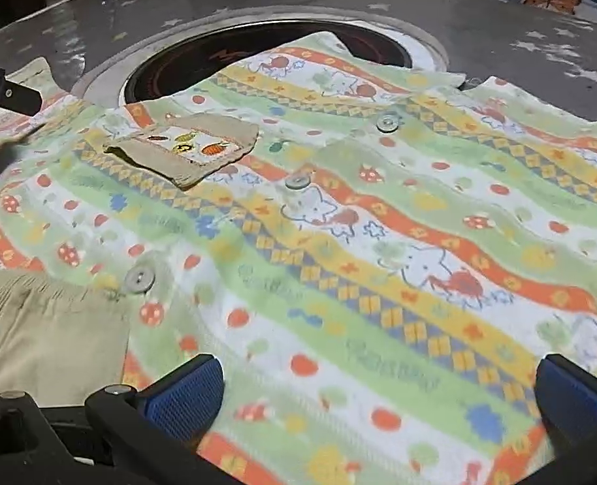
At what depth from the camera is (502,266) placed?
183 millimetres

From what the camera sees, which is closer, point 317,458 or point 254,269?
point 317,458

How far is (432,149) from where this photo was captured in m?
0.250

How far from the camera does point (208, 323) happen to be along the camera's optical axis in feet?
0.568

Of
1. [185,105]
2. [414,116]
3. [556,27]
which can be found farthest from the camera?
[556,27]

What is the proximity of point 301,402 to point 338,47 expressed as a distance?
1.003ft

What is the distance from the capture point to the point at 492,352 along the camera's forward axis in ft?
0.496

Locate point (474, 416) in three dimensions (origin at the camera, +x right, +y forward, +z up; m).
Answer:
(0.053, 0.136, -0.054)

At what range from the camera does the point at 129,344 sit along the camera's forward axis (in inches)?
6.50

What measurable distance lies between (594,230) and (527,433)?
0.106 meters

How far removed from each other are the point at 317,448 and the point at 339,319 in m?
0.050

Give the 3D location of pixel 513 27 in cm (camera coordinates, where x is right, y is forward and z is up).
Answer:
(21.9, 43.9, 22.9)

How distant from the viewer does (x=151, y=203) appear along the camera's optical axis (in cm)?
23.2

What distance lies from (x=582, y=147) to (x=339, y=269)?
160mm

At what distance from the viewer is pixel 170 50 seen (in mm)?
444

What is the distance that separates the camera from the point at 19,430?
0.257 feet

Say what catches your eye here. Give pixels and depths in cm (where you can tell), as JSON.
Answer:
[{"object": "beige chest pocket", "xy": [190, 148], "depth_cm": 27.1}, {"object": "small patterned shirt", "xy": [314, 210], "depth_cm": 22.2}, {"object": "round induction hob", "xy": [274, 38]}]

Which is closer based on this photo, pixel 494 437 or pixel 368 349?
pixel 494 437
